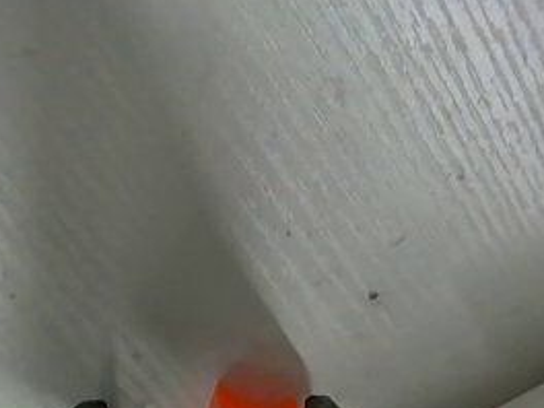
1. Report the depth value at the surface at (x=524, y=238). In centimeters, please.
14.4 centimeters.
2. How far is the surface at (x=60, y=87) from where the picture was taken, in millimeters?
124 millimeters.
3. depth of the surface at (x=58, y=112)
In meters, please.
0.125 meters.
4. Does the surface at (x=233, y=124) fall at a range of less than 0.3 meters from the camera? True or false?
True.
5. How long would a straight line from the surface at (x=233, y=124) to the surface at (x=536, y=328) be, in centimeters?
6.9 centimeters.
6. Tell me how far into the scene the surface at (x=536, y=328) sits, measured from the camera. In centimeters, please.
15.2 centimeters.
